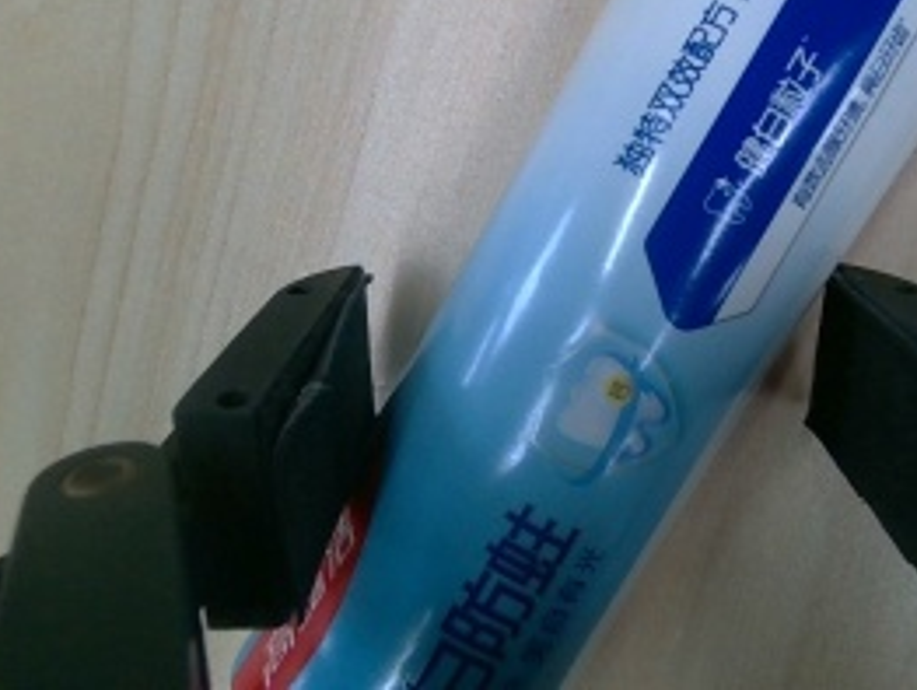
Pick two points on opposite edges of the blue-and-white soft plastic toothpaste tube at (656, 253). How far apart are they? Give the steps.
Actual size ≈ 3.7 cm
Endpoints: (528, 166), (784, 339)
Size in the image = √((784 − 528)² + (339 − 166)²) = 309 px
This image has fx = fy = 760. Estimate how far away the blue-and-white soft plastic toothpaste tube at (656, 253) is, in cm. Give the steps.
Distance = focal length × actual size / size in the image = 760 × 3.7 / 309 = 9.1 cm
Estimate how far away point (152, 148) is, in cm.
12.3
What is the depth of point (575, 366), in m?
0.082
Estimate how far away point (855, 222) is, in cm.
9.0
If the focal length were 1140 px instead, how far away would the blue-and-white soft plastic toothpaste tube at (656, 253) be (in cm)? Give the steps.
Distance = focal length × actual size / size in the image = 1140 × 3.7 / 309 = 13.7 cm
